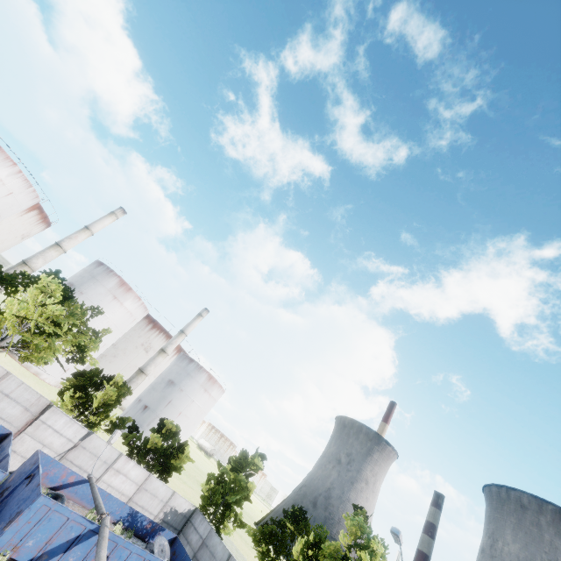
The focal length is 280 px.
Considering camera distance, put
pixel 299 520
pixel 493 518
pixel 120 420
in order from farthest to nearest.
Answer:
1. pixel 493 518
2. pixel 299 520
3. pixel 120 420

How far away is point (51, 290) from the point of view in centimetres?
2025

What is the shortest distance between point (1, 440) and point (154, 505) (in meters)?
12.6

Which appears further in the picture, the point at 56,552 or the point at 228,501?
the point at 228,501

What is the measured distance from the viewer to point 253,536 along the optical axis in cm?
2456

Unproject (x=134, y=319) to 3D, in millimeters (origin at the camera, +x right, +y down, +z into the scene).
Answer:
(-25967, 6940, 49906)

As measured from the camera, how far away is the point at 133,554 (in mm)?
14211

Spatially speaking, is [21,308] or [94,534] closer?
[94,534]

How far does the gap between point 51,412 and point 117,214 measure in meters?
38.8

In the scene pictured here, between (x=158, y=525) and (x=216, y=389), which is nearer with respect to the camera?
(x=158, y=525)

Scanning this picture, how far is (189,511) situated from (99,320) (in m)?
32.6

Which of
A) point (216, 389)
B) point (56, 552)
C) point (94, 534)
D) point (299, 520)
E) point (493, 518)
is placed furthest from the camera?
point (493, 518)

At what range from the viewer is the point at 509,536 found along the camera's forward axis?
64.7 m

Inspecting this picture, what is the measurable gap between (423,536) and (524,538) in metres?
26.0

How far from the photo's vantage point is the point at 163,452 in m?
25.7

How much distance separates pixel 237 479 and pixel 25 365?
3428 centimetres

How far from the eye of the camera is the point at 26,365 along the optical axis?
127 ft

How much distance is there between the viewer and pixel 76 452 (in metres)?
18.5

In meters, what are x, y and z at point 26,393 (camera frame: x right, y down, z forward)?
(-15.29, 6.79, 16.91)

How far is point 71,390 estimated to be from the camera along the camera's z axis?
62.7ft

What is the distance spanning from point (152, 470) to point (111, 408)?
1067 centimetres

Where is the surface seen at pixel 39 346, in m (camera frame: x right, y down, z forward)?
(-17.63, 4.85, 20.55)

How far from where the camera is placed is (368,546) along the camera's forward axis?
1750 centimetres
